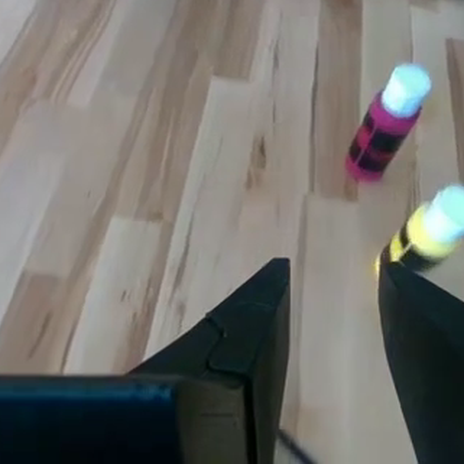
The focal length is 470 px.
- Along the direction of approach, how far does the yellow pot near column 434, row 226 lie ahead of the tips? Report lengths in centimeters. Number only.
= 15.0
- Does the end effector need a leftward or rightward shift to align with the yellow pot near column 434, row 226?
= right
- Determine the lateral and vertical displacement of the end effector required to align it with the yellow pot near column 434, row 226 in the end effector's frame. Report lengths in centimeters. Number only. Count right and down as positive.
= [6.9, 4.5]
